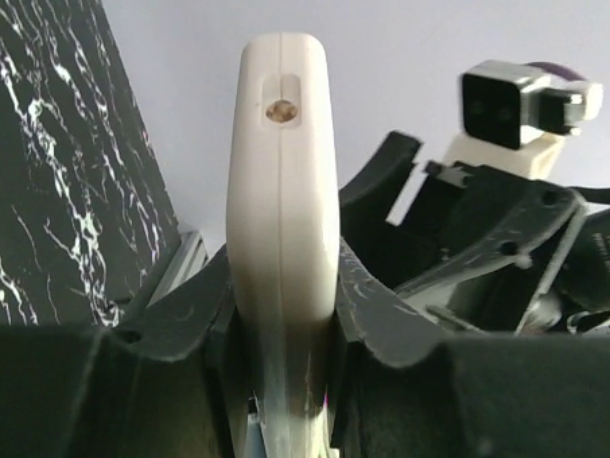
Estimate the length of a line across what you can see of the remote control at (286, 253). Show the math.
True size ≈ 1.6 cm
Edges: (228, 253), (338, 253)
Size in the image = 338 − 228 = 110 px
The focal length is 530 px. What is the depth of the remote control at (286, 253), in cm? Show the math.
Depth = focal length × true size ÷ size in the image = 530 × 1.6 ÷ 110 = 7.7 cm
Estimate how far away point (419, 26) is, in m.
0.73
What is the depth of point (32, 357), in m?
0.03
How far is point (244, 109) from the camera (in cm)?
8.7
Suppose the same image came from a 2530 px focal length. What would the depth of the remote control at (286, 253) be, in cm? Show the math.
Depth = focal length × true size ÷ size in the image = 2530 × 1.6 ÷ 110 = 36.8 cm
